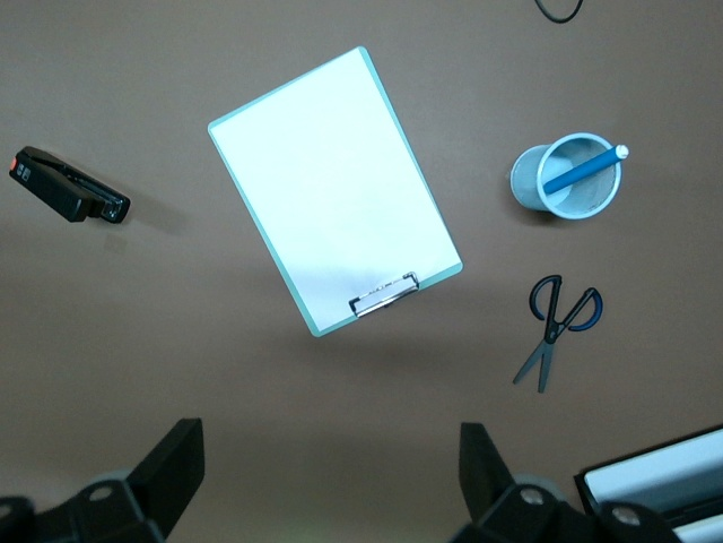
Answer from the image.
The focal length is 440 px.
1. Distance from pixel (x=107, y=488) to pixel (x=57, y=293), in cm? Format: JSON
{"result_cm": 60.4}
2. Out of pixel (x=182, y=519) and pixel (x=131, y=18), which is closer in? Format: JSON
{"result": "pixel (x=131, y=18)"}
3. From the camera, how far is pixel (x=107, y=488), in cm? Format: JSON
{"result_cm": 10.8}
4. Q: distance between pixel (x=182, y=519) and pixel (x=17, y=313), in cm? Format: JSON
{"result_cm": 37.8}
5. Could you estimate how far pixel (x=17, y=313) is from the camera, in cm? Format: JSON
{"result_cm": 60.0}
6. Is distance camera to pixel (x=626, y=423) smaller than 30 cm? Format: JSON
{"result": false}
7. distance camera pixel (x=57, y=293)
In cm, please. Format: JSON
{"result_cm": 59.4}
